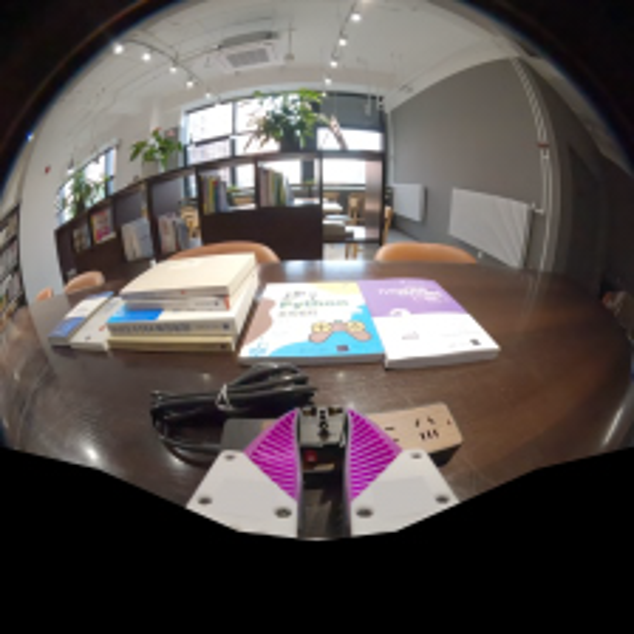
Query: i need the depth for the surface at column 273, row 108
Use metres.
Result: That's 1.164 m.
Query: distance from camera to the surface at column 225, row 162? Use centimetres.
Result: I'd say 127.3 cm.
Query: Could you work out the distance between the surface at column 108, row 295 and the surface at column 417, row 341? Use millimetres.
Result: Straight line: 752 mm.
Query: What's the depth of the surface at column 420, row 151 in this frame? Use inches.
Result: About 139.0 in.
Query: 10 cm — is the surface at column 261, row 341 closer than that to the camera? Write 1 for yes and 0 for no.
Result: 0
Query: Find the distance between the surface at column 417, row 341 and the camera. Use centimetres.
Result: About 33.5 cm.
